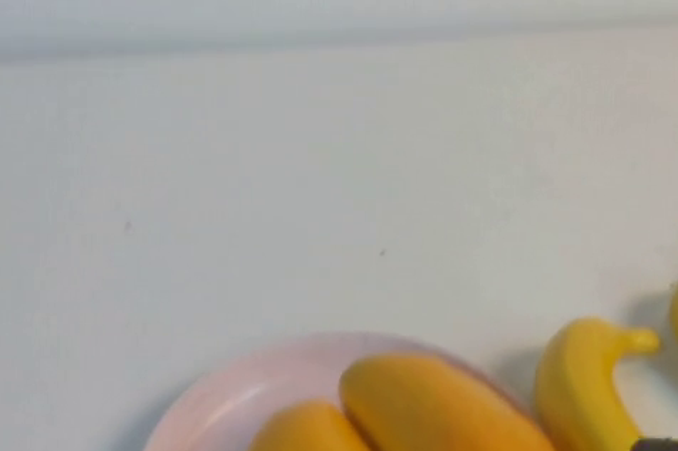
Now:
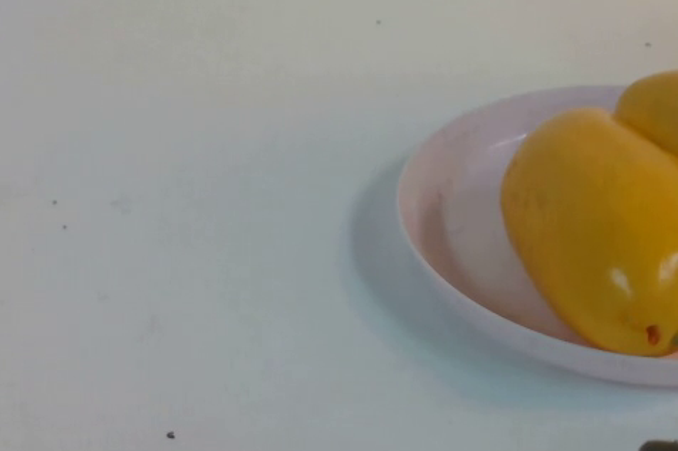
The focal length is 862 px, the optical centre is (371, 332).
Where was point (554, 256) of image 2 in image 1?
out of view
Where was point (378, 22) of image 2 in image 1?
[125, 236]
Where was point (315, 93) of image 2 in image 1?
[58, 336]
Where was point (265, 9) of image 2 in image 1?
[6, 224]
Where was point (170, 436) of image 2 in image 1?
out of view
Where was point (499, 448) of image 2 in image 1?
out of view
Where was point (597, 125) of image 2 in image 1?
[313, 435]
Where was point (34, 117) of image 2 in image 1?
out of view
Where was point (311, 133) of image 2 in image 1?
[53, 390]
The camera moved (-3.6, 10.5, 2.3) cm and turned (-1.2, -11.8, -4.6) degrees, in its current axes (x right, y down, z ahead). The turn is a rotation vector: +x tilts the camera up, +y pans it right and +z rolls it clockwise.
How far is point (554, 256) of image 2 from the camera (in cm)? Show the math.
Same point in image 1: out of view, so can't triangulate
Depth ≈ 27.8 cm
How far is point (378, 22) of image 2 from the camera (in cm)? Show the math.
Same point in image 1: (125, 236)
Lens distortion: small
With the camera's turn undone = (125, 236) rotated by (1.2, 11.8, 4.6) degrees = (317, 210)
Disparity in y = 210 − 22 = 188 px
Pixels from centre = 210 − 332 = -122 px
Depth = (focal length × move down − pixels from centre × move ahead) ÷ disparity = (862 × 10.5 − (-122) × 2.3) ÷ 188 = (9051 − (-280.6)) ÷ 188 = 9331.6 ÷ 188 = 49.6 cm
